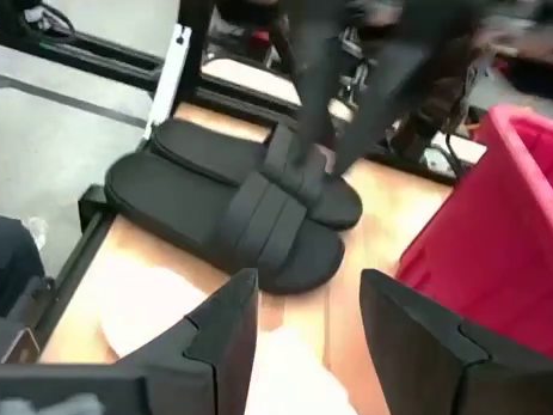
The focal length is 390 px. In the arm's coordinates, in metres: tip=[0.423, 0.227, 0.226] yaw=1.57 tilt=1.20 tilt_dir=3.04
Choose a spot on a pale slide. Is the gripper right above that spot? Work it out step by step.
Pale slide: pixel (155, 307)
Where the gripper would land: below the image
Error right in the image: about -0.057 m
Error up in the image: about 0.122 m
Image right, in the arm's axes = (cos(yaw), sin(yaw)) = (cos(1.57), sin(1.57)) = (0.001, 1.000)
Image up, in the arm's axes = (-sin(yaw), cos(yaw)) = (-1.000, 0.001)
Move = error right * image right + error up * image up = -0.057 * (0.001, 1.000) + 0.122 * (-1.000, 0.001) = (-0.122, -0.057) m
Goal = tip + move = (0.423, 0.227) + (-0.122, -0.057) = (0.301, 0.170) m
Distance to move = sqrt((-0.122)^2 + (-0.057)^2) = 0.135 m
Lined up (within 0.02 m)? 0.135 >= 0.02, so no
